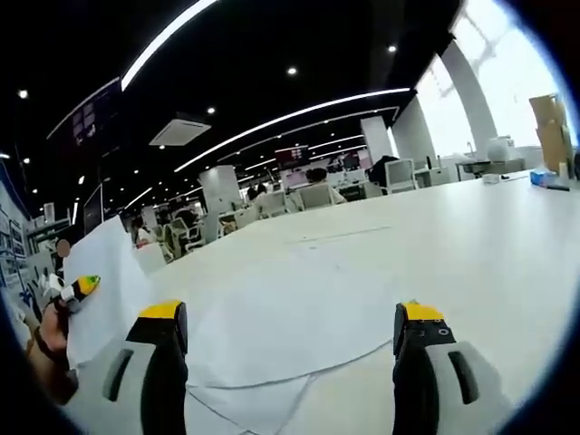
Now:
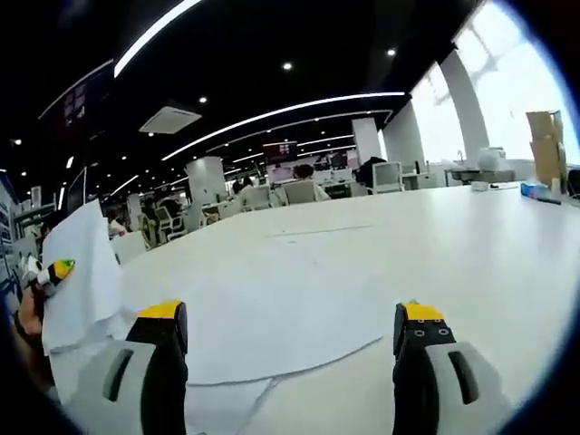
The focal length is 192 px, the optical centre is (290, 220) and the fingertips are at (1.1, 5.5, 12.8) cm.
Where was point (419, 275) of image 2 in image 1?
[433, 274]
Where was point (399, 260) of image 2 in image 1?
[415, 260]
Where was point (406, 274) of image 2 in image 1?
[422, 273]
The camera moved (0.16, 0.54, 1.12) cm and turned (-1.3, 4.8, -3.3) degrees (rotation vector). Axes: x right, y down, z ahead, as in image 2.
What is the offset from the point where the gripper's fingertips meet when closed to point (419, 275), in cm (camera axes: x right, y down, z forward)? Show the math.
In image 1: (433, 274)
Lens distortion: too large to triangulate
Depth by eye ≈ 18.4 cm
Right of the camera ≈ 15.4 cm
Down from the camera ≈ 6.6 cm
Offset = (right, down, depth) - fingertips = (15.4, 6.6, 18.4) - (1.1, 5.5, 12.8) = (14.3, 1.1, 5.6) cm
Between the fingers? no
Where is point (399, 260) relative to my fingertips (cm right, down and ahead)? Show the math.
In image 1: (415, 260)
Lens distortion: too large to triangulate
Depth by eye ≈ 23.6 cm
Right of the camera ≈ 15.4 cm
Down from the camera ≈ 5.7 cm
Offset = (right, down, depth) - fingertips = (15.4, 5.7, 23.6) - (1.1, 5.5, 12.8) = (14.3, 0.2, 10.8) cm
Between the fingers? no
